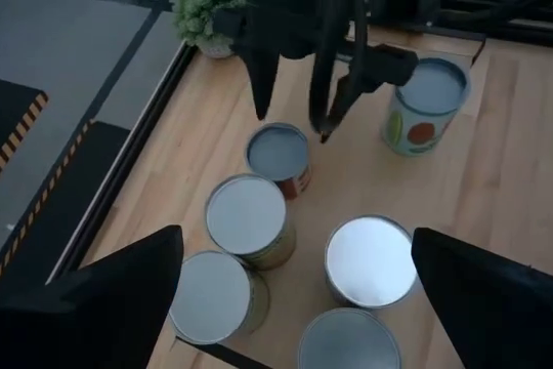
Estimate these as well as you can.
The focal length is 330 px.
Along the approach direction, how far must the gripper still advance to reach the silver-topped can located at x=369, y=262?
4.4 inches
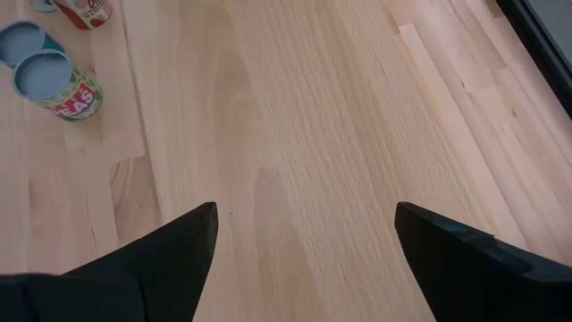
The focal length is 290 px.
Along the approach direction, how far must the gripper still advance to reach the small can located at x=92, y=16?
13.1 inches
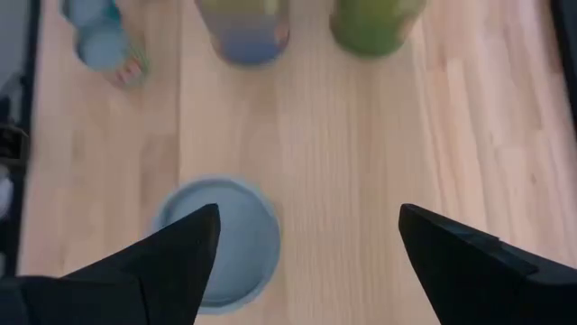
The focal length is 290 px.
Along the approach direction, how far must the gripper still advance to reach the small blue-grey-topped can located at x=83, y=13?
13.1 inches
